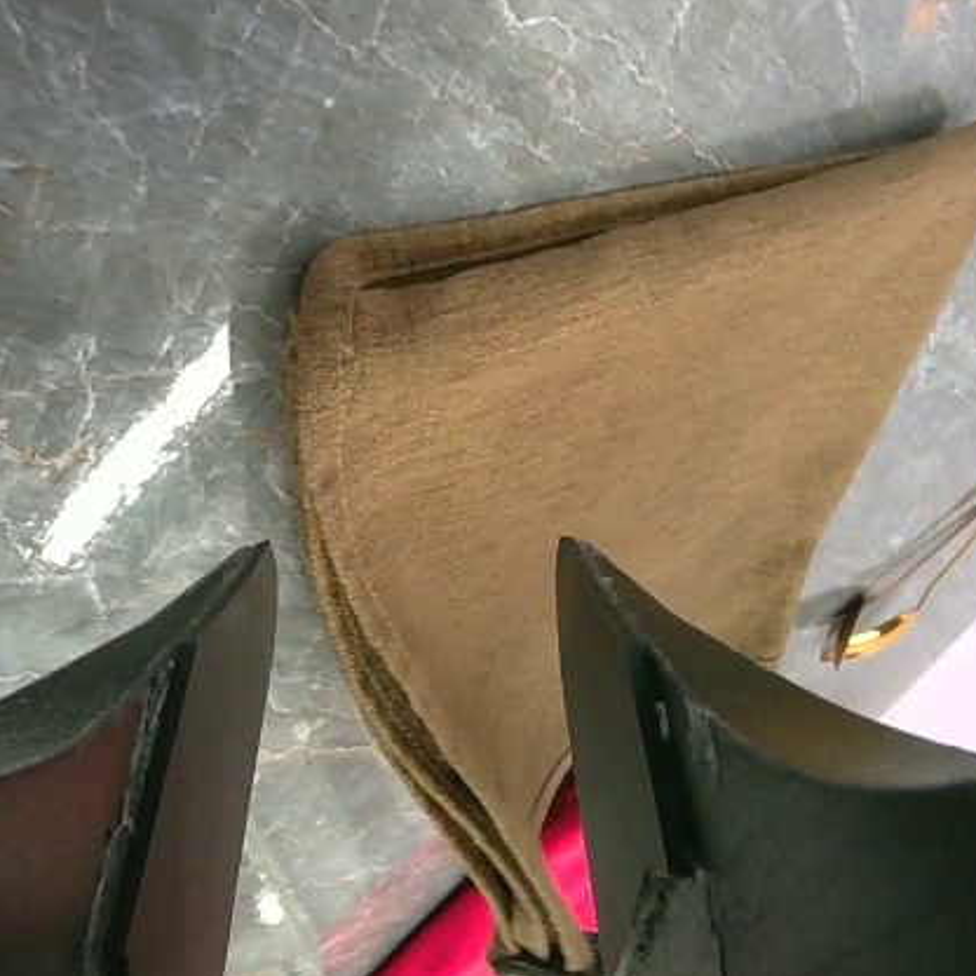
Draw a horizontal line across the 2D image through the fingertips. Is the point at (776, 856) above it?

No.

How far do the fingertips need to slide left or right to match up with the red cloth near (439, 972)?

Right by 0.9 centimetres.

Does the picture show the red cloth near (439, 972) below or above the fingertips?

Below.

